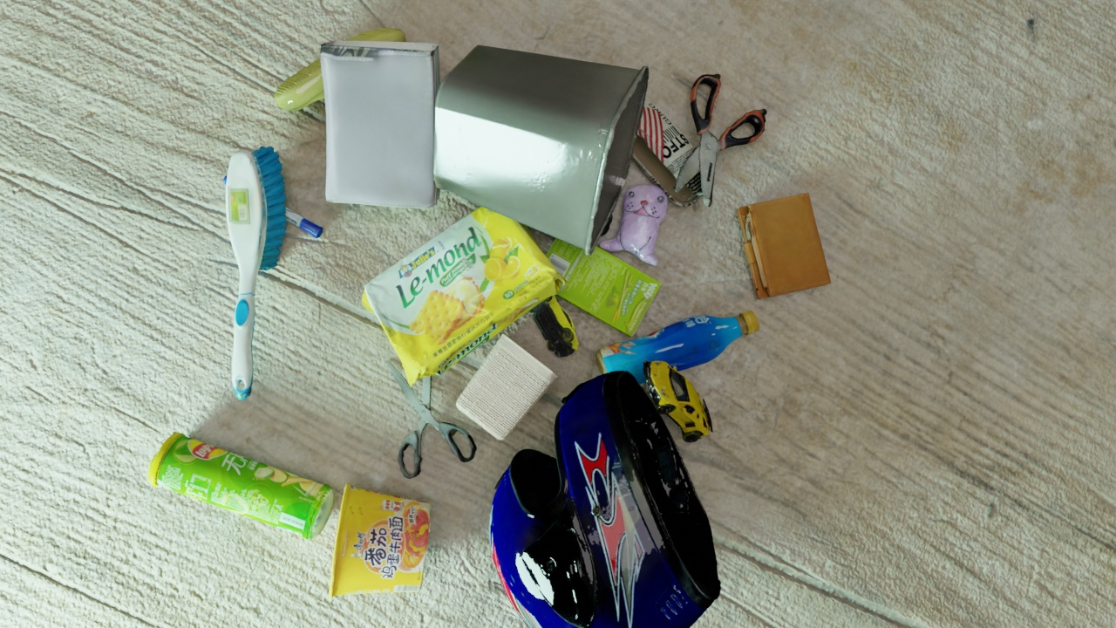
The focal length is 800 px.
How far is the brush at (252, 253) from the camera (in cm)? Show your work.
Opposite edges: (239, 151), (247, 397)
Actual size across the line of sight ≈ 31.3 cm
Size in the image = √((247 - 239)² + (397 - 151)²) = 246 px
Depth = focal length × actual size / size in the image = 800 × 31.3 / 246 = 101.8 cm
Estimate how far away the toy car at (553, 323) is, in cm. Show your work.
Opposite edges: (543, 301), (569, 355)
Actual size across the line of sight ≈ 8.0 cm
Size in the image = √((569 - 543)² + (355 - 301)²) = 60 px
Depth = focal length × actual size / size in the image = 800 × 8.0 / 60 = 106.7 cm
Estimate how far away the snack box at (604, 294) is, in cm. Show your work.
Opposite edges: (547, 251), (649, 308)
Actual size across the line of sight ≈ 15.7 cm
Size in the image = √((649 - 547)² + (308 - 251)²) = 117 px
Depth = focal length × actual size / size in the image = 800 × 15.7 / 117 = 107.4 cm
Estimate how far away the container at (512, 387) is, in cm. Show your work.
Opposite edges: (530, 353), (475, 424)
Actual size across the line of sight ≈ 11.5 cm
Size in the image = √((530 - 475)² + (424 - 353)²) = 90 px
Depth = focal length × actual size / size in the image = 800 × 11.5 / 90 = 102.2 cm
